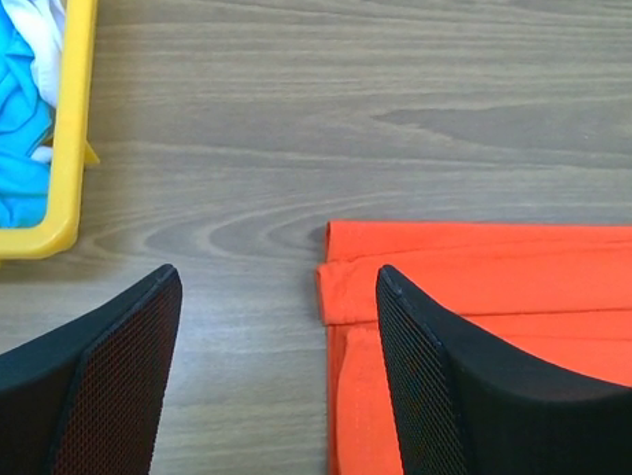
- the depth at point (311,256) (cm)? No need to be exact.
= 31
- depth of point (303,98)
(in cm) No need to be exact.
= 34
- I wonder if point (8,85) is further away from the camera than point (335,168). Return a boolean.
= False
